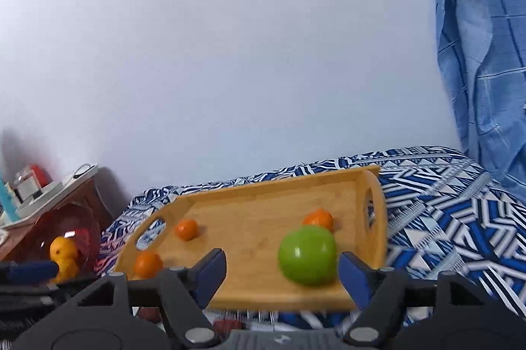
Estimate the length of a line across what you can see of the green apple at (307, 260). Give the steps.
Physical size ≈ 5.4 cm
Edge pixels: (307, 225), (307, 284)
Size in pixels = 284 - 225 = 59 px
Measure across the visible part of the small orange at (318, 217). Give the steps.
Physical size ≈ 3.1 cm
Edge pixels: (307, 215), (333, 221)
Size in pixels = sqrt((333 - 307)^2 + (221 - 215)^2) = 27 px
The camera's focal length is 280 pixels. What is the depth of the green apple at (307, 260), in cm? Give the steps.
Depth = focal length * physical size / size in pixels = 280 * 5.4 / 59 = 25.6 cm
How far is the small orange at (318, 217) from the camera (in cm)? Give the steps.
Depth = focal length * physical size / size in pixels = 280 * 3.1 / 27 = 32.1 cm
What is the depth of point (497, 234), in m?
0.26
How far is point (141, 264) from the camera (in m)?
0.31
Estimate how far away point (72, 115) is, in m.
0.66
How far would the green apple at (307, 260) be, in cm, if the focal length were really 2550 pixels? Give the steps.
Depth = focal length * physical size / size in pixels = 2550 * 5.4 / 59 = 233.4 cm
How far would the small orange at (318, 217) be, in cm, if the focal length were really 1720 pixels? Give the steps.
Depth = focal length * physical size / size in pixels = 1720 * 3.1 / 27 = 197.5 cm
